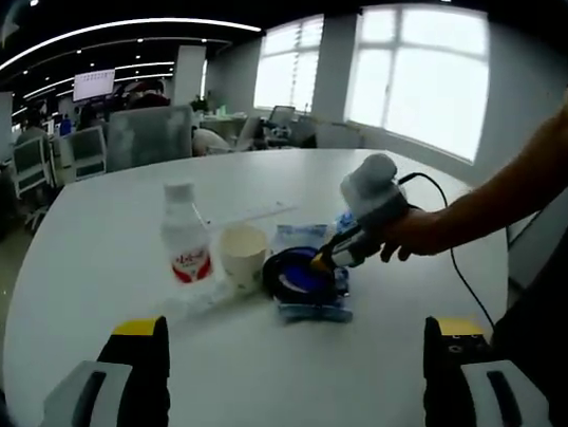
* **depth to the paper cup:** 302 mm.
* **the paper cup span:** 99 mm.
